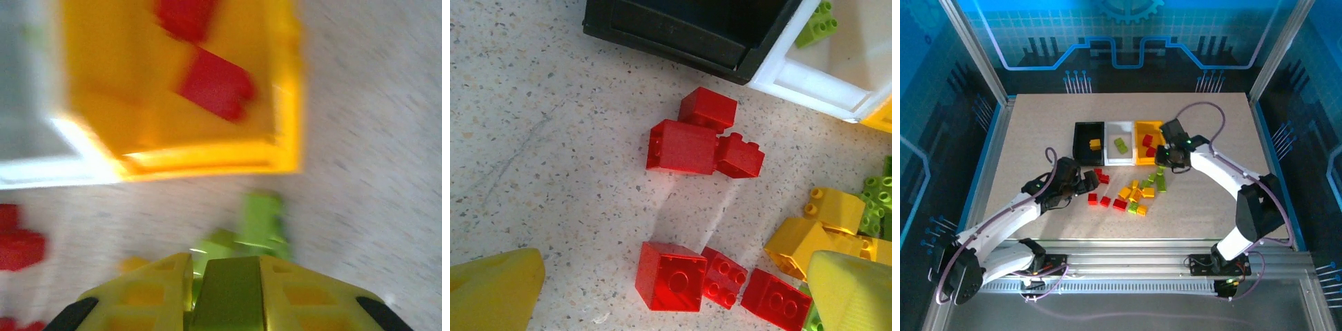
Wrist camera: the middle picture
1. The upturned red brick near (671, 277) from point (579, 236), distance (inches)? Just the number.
2.6
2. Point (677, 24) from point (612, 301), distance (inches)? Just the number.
7.4
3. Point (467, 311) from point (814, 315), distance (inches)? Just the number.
9.7
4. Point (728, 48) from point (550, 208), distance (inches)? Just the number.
6.2
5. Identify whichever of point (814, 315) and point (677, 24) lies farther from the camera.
point (814, 315)
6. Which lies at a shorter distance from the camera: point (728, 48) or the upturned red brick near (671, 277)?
upturned red brick near (671, 277)
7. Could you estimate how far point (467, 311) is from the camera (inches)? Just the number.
2.4
